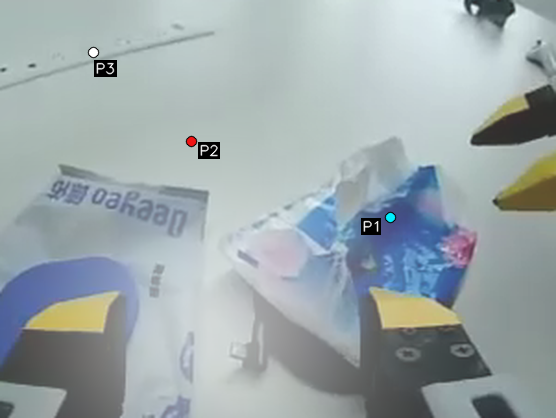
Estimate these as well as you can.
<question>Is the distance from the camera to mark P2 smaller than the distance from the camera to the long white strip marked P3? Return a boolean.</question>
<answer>true</answer>
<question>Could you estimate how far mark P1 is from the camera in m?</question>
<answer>0.214 m</answer>
